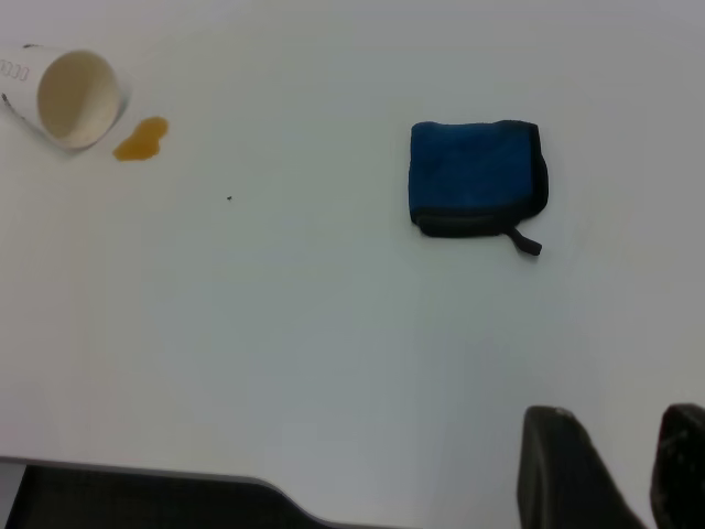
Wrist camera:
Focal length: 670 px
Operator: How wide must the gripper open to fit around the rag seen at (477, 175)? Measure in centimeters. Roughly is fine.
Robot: Roughly 12 cm
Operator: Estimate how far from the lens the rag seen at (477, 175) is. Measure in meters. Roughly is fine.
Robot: Roughly 0.58 m
